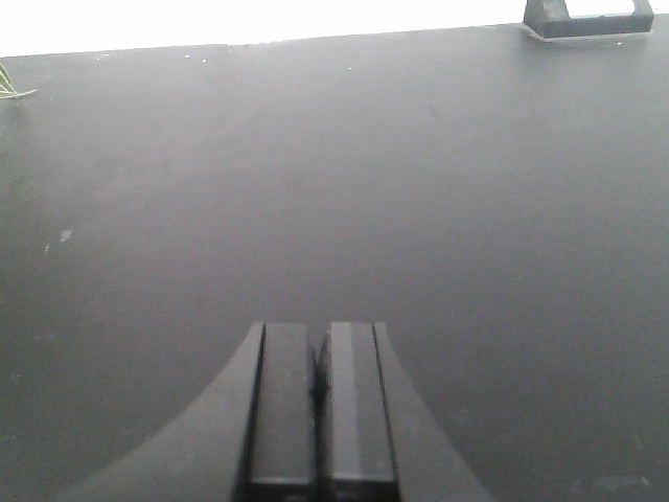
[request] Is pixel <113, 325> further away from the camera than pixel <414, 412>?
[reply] Yes
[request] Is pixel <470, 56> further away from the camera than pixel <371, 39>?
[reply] No
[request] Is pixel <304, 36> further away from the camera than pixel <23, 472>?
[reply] Yes
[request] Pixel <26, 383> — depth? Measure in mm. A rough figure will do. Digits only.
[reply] 276
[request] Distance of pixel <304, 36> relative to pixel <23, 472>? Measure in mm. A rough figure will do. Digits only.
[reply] 857
